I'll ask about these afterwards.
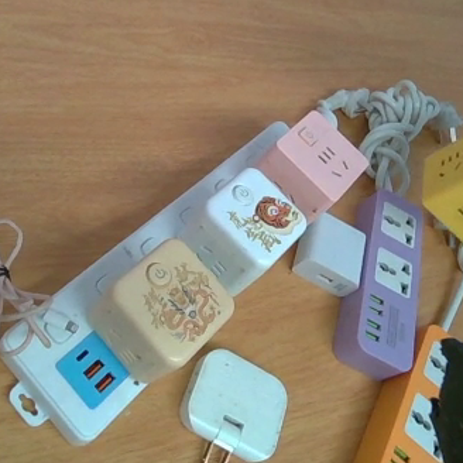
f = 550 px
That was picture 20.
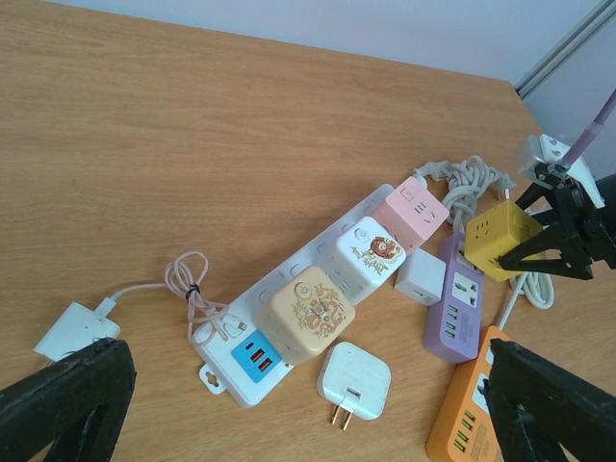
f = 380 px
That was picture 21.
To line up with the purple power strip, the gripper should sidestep right.
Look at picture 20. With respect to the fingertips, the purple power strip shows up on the right side of the frame.
